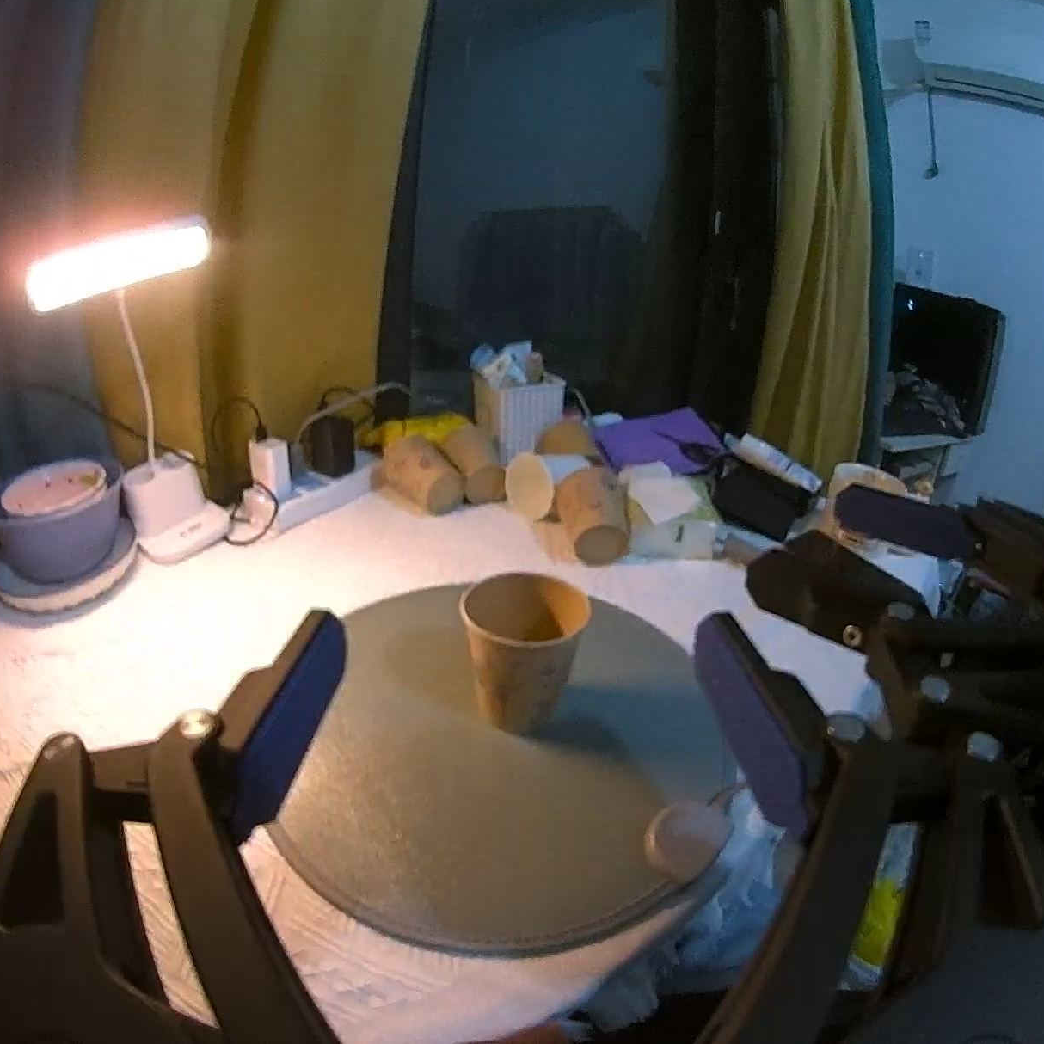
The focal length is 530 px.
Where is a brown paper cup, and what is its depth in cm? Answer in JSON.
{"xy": [593, 513], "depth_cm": 48.0}
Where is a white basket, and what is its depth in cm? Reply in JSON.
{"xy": [521, 413], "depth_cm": 66.9}
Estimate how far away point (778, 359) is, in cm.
108.6
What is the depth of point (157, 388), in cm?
44.1
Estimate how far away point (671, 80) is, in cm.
95.0
